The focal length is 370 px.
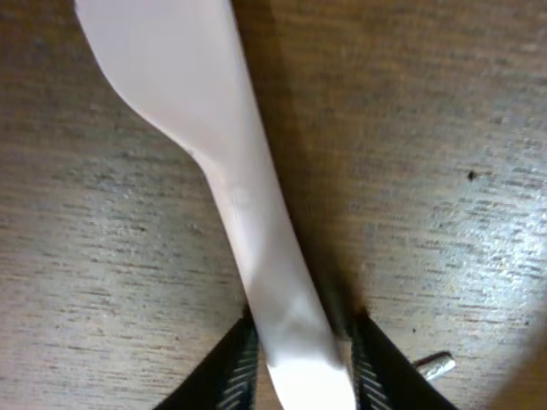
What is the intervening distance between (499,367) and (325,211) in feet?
0.248

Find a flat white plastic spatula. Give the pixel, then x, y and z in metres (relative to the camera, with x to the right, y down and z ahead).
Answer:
(188, 103), at (-0.014, -0.017, 0.062)

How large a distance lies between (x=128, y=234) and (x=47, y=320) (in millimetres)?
43

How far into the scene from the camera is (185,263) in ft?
0.290

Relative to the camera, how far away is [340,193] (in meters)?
0.074

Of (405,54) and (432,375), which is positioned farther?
(432,375)

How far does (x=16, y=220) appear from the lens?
0.281 ft

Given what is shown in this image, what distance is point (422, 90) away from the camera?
0.199ft

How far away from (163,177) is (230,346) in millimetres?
37

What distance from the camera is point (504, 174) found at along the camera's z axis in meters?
0.067

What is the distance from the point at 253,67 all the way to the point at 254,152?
1.4 cm

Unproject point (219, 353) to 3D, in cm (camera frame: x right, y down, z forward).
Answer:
(-1.0, 2.9, 7.4)

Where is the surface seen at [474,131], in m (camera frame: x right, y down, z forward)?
(0.036, -0.013, 0.063)

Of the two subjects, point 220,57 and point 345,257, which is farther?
point 345,257

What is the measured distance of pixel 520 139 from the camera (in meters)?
0.063

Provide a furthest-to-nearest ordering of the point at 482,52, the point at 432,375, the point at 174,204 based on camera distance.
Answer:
1. the point at 432,375
2. the point at 174,204
3. the point at 482,52

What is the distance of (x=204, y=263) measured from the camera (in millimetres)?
88

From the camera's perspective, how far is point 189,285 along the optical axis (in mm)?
93
